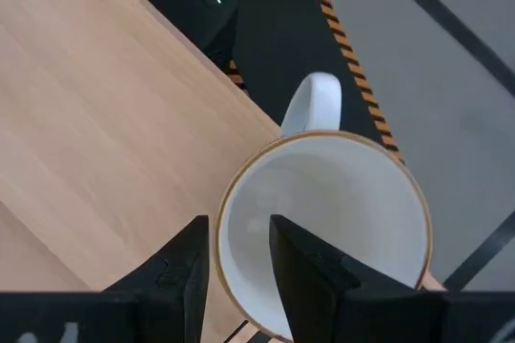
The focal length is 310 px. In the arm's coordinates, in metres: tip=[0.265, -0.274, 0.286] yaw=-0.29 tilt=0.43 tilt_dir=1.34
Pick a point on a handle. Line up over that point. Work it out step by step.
Handle: pixel (314, 109)
Spot straight below the gripper: (230, 208)
Offset right in the image ≈ 0.037 m
Offset up in the image ≈ 0.053 m
Image right, in the arm's axes = (cos(yaw), sin(yaw)) = (cos(-0.29), sin(-0.29)) = (0.958, -0.286)
Image up, in the arm's axes = (-sin(yaw), cos(yaw)) = (0.286, 0.958)
Move = offset right × image right + offset up × image up = 0.037 × (0.958, -0.286) + 0.053 × (0.286, 0.958) = (0.051, 0.040) m
Target = tip + move = (0.265, -0.274) + (0.051, 0.040) = (0.316, -0.234) m
Distance to move = √(0.051² + 0.040²) = 0.065 m
Lined up before the move (within 0.02 m)? 0.065 ≥ 0.02, so no
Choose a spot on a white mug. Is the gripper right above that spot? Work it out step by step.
White mug: pixel (343, 186)
Spot straight below the gripper: (230, 208)
Offset right in the image ≈ 0.057 m
Offset up in the image ≈ 0.016 m
Image right, in the arm's axes = (cos(yaw), sin(yaw)) = (cos(-0.29), sin(-0.29)) = (0.958, -0.286)
Image up, in the arm's axes = (-sin(yaw), cos(yaw)) = (0.286, 0.958)
Move = offset right × image right + offset up × image up = 0.057 × (0.958, -0.286) + 0.016 × (0.286, 0.958) = (0.059, -0.001) m
Target = tip + move = (0.265, -0.274) + (0.059, -0.001) = (0.324, -0.275) m
Distance to move = √(0.059² + (-0.001)²) = 0.059 m
Lined up (within 0.02 m)? 0.059 ≥ 0.02, so no
